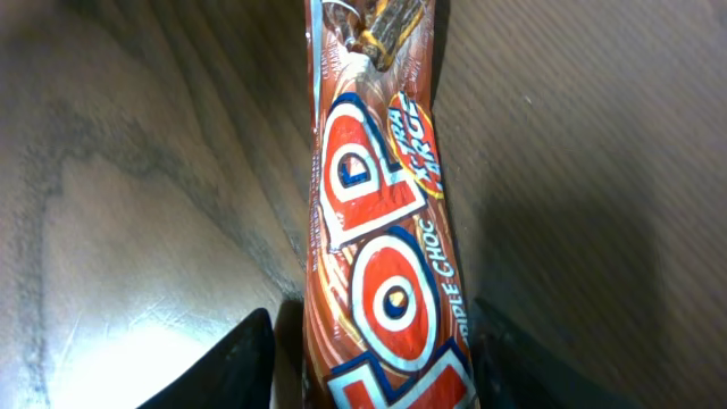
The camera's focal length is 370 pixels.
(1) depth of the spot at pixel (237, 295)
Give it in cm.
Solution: 10.5
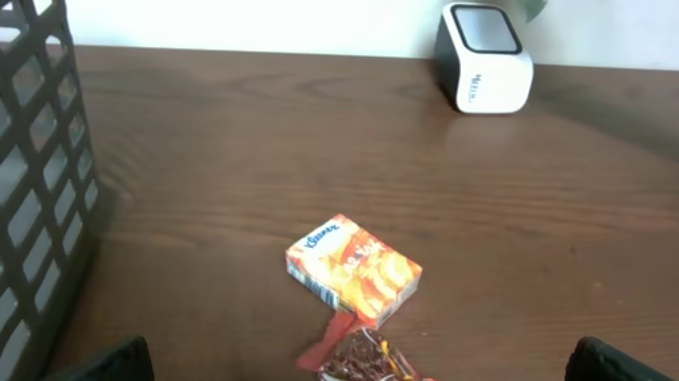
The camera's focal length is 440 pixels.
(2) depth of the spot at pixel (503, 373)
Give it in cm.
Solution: 25.4
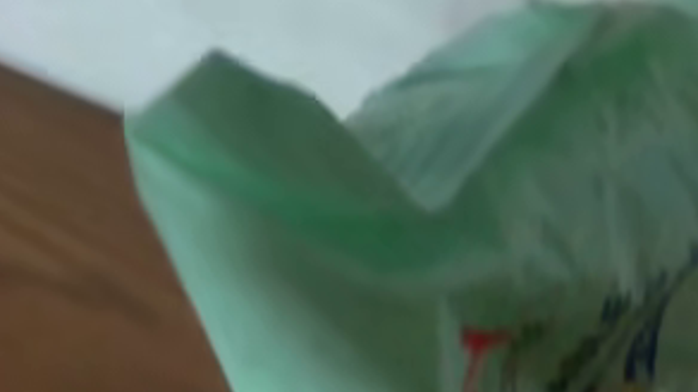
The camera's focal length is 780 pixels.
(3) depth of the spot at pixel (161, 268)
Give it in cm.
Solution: 28.6
